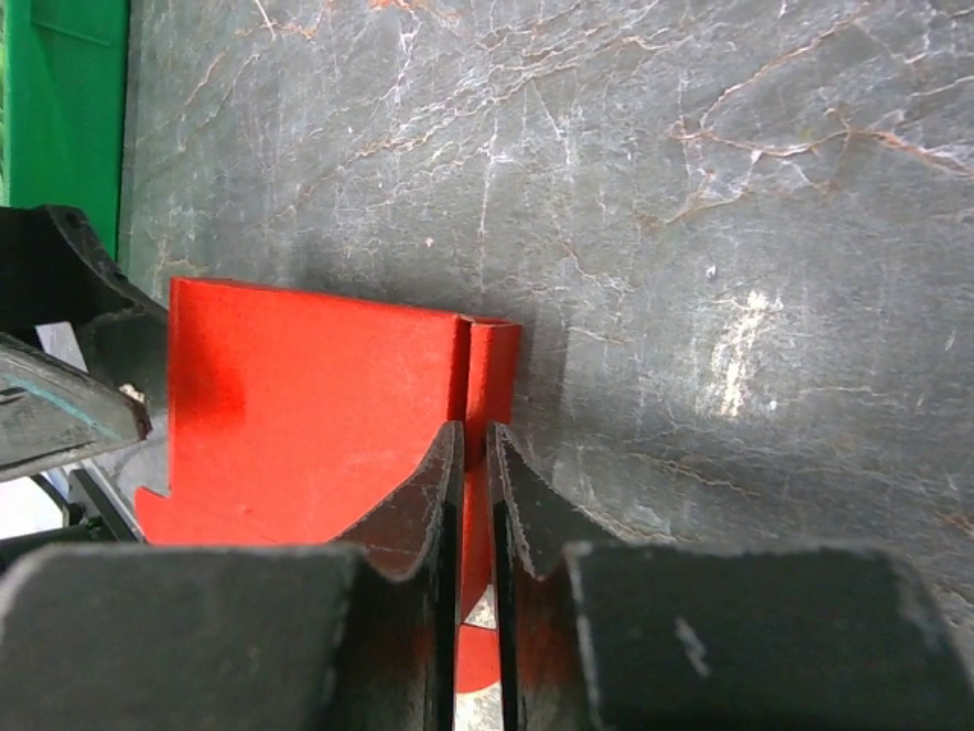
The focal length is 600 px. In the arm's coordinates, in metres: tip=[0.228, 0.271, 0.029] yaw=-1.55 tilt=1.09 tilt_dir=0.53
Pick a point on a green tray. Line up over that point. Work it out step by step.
Green tray: at (66, 44)
Spot straight below the gripper: (480, 438)
Gap right in the image ≈ -0.313 m
Gap up in the image ≈ 0.213 m
Image right, in the arm's axes = (cos(yaw), sin(yaw)) = (cos(-1.55), sin(-1.55)) = (0.021, -1.000)
Image up, in the arm's axes = (-sin(yaw), cos(yaw)) = (1.000, 0.021)
Move = gap right × image right + gap up × image up = -0.313 × (0.021, -1.000) + 0.213 × (1.000, 0.021) = (0.206, 0.317) m
Target = tip + move = (0.228, 0.271) + (0.206, 0.317) = (0.434, 0.588) m
Distance to move = √(0.206² + 0.317²) = 0.378 m
Lined up before the move (within 0.02 m)? 0.378 ≥ 0.02, so no
